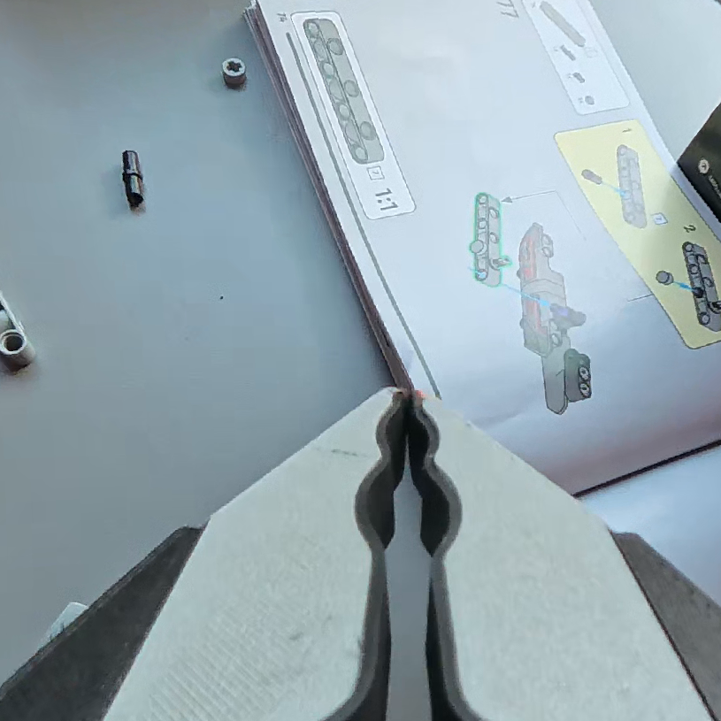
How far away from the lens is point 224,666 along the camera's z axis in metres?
0.073

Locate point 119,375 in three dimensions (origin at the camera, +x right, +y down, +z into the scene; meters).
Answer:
(-0.067, 0.007, 0.211)

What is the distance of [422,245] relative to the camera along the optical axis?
0.230m

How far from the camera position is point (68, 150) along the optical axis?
0.241 m

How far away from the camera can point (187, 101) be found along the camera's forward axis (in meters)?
0.254

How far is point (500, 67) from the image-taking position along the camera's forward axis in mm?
269

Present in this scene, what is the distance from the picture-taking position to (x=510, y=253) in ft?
0.758

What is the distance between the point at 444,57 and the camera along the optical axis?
26.7 centimetres

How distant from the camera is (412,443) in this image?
12.9cm

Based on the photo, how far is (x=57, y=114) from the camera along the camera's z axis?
0.246 m
